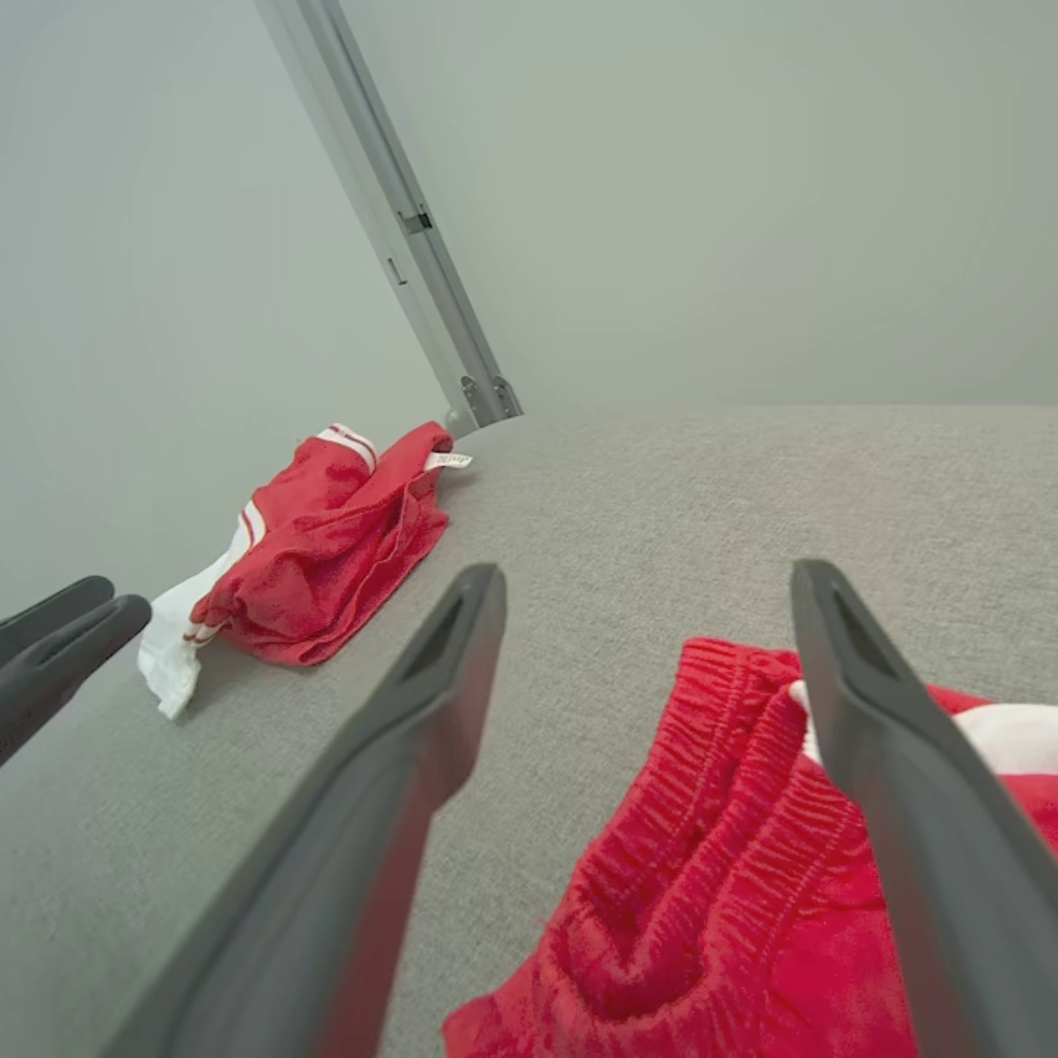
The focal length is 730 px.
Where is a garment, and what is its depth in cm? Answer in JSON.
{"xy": [344, 523], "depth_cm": 41.3}
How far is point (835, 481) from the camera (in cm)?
35.5
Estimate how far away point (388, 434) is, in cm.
96.1
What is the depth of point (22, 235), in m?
0.646
